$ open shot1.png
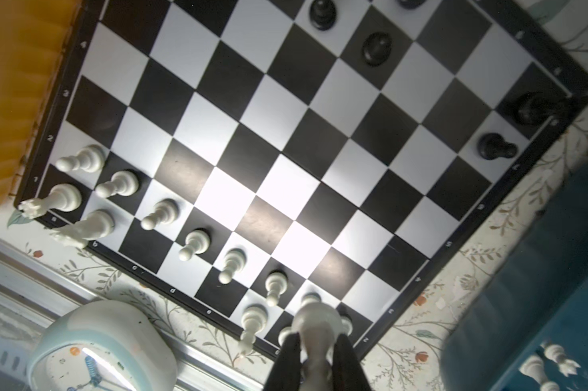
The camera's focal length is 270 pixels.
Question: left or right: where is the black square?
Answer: right

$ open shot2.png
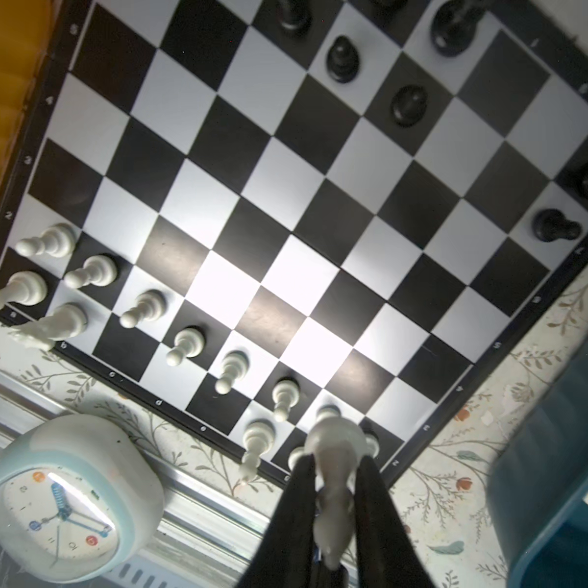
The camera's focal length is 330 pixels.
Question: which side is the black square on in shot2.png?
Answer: right

